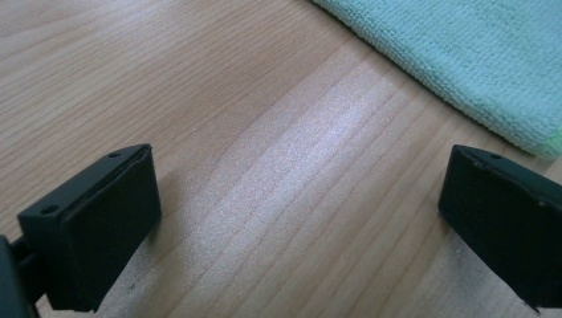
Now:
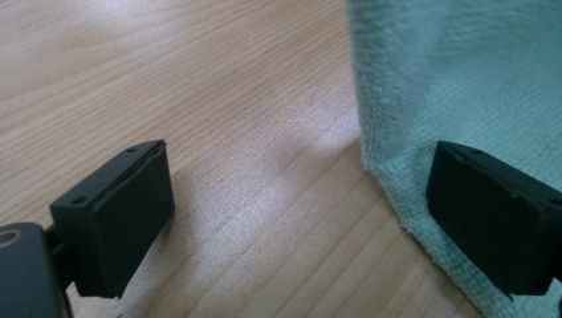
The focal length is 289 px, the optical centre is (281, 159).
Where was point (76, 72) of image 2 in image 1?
out of view
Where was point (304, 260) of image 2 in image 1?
[343, 130]
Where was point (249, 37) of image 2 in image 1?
out of view
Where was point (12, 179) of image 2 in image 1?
[88, 75]
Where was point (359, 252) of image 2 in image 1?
[389, 125]
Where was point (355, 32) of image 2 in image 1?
out of view
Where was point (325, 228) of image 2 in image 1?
[359, 107]
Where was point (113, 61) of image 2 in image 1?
out of view
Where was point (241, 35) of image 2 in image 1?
out of view
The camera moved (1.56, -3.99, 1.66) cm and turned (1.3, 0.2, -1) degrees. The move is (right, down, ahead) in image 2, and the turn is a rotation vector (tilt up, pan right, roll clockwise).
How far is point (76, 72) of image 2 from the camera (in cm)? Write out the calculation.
Match in image 1: out of view, so can't triangulate
Depth by eye ≈ 12.0 cm
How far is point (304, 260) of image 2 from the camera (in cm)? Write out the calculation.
Match in image 1: (343, 130)
Lens distortion: small
Without the rotation = (343, 130) rotated by (-1.3, -0.2, 1) degrees = (342, 138)
Parallax in y = 138 − 260 = -122 px
Pixels from centre = 138 − 159 = -21 px
Depth = (focal length × move down − pixels from centre × move ahead) / parallax = (289 × (-3.99) − (-21) × 1.66) / (-122) = (-1153.11 − (-34.86)) / (-122) = -1118.25 / (-122) = 9.2 cm
